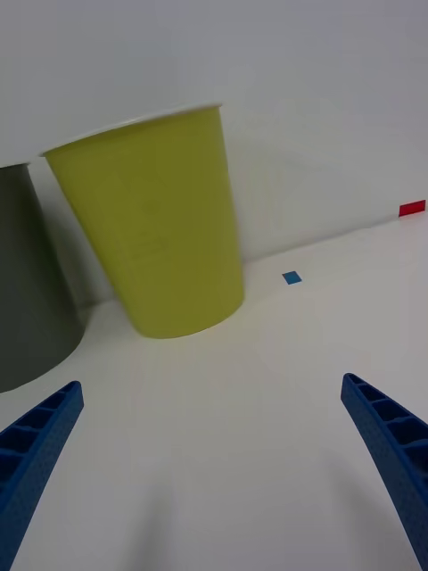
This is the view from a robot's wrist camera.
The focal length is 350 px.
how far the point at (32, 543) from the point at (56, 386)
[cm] 17.6
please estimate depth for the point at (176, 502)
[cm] 22.1
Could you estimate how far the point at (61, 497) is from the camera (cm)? 24.7
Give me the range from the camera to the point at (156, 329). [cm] 41.0
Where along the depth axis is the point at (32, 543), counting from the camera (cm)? 22.1
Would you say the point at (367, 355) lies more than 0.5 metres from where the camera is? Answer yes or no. No.
